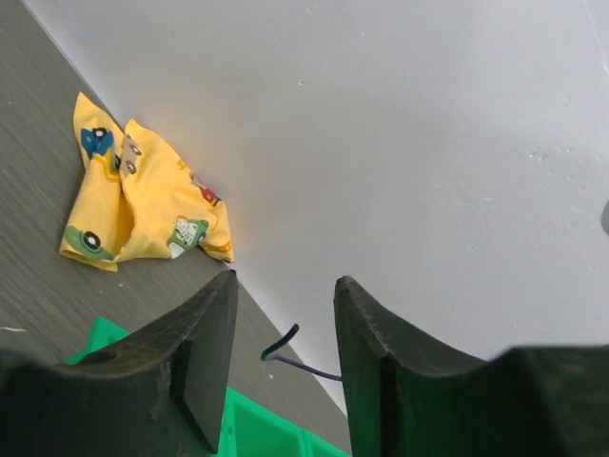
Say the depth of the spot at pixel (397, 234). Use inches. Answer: 25.0 in
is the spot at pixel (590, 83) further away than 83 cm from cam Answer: No
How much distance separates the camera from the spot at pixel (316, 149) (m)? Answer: 0.588 m
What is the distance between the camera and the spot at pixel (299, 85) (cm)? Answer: 55.6 cm
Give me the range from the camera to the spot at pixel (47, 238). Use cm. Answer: 33.9 cm
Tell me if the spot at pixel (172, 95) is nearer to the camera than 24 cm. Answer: No
